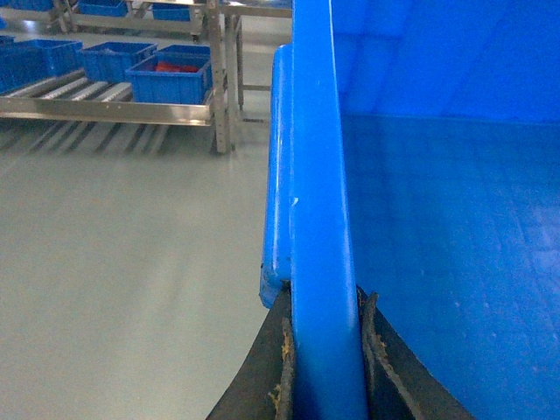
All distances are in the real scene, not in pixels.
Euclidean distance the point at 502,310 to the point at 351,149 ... 6.6 inches
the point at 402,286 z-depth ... 9.8 inches
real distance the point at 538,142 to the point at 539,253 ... 4.5 inches
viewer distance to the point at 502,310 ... 9.5 inches
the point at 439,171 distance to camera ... 11.6 inches
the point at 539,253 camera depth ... 10.6 inches
